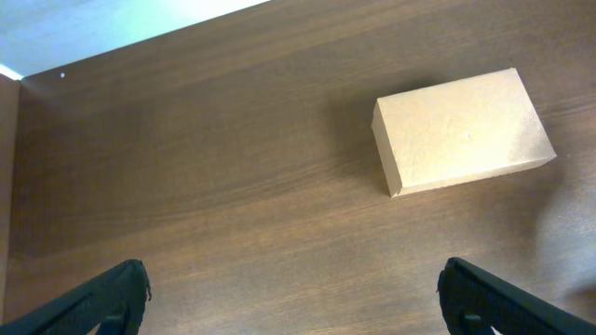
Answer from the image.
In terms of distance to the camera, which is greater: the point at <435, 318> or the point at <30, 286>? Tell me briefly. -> The point at <30, 286> is farther.
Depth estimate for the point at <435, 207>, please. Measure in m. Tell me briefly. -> The point at <435, 207> sits about 0.481m away.
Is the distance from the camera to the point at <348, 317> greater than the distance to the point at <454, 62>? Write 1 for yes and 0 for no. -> 0
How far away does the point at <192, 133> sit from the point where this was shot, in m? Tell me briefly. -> It's 0.583m away.
